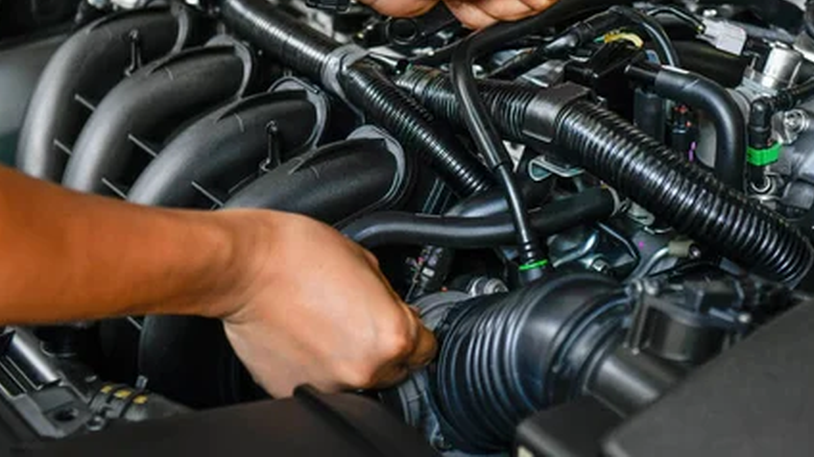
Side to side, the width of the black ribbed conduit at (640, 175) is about 2.8 centimeters.
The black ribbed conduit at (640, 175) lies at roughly 101.6 centimeters from the camera.
